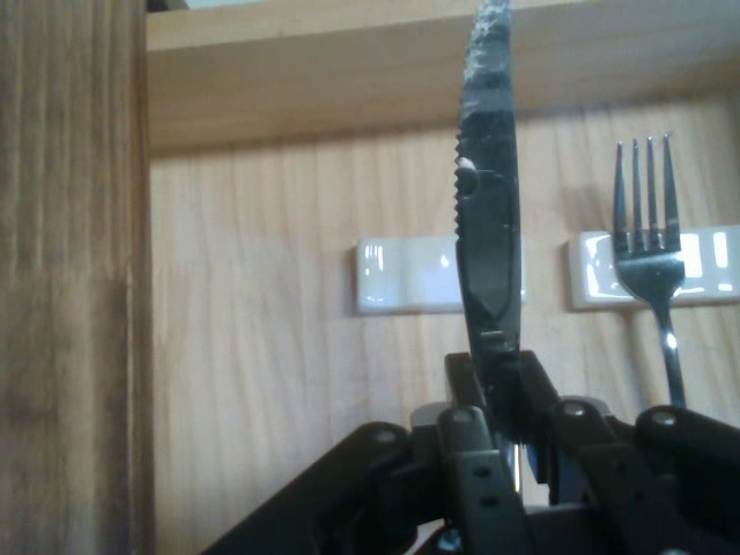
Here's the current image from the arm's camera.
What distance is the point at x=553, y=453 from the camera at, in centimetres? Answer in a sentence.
In camera coordinates, the point at x=553, y=453 has a depth of 13.5 centimetres.
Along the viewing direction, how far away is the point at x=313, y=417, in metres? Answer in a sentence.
From where the picture was taken, the point at x=313, y=417 is about 0.307 metres away.
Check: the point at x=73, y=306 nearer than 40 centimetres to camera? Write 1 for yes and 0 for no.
1
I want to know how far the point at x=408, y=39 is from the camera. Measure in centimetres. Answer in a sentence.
In camera coordinates, the point at x=408, y=39 has a depth of 26.6 centimetres.
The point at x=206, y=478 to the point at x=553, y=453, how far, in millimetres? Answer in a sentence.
The vector from the point at x=206, y=478 to the point at x=553, y=453 has a length of 208 millimetres.
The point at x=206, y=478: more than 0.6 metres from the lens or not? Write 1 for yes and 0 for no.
0
